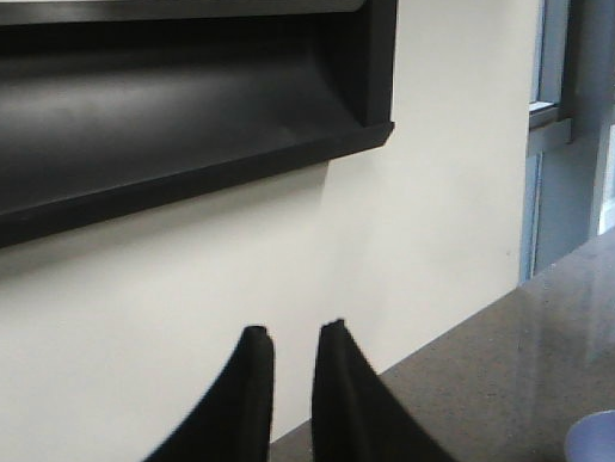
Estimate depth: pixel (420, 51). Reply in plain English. The camera sees pixel (420, 51) at a depth of 631 millimeters.
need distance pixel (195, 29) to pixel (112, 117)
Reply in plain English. Pixel (195, 29) and pixel (112, 117) sit about 95 millimeters from each other.
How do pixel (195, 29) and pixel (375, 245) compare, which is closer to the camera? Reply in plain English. Between pixel (375, 245) and pixel (195, 29), the nearer to the camera turns out to be pixel (195, 29).
